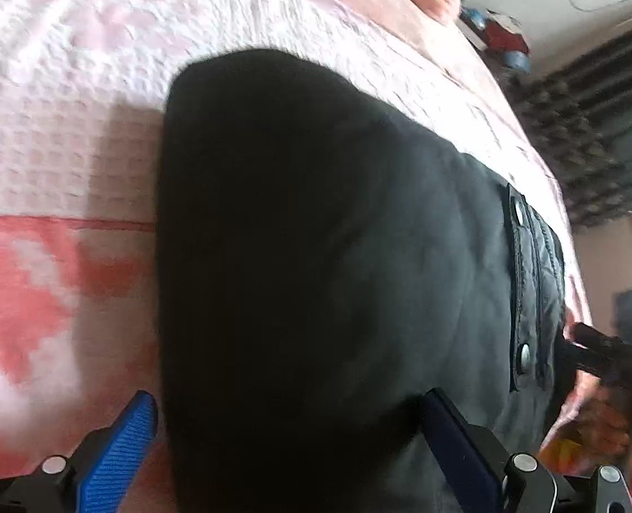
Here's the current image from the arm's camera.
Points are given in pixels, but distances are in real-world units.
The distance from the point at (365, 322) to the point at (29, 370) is 0.129 m.
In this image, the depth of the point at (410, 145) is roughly 0.136 m.
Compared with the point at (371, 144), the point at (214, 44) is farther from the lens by 0.084 m.
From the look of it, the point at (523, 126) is 2.270 m from the camera.
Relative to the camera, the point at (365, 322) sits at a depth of 0.106 m.
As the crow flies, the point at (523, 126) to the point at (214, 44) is 2.851 m.
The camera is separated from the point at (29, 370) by 0.094 m.
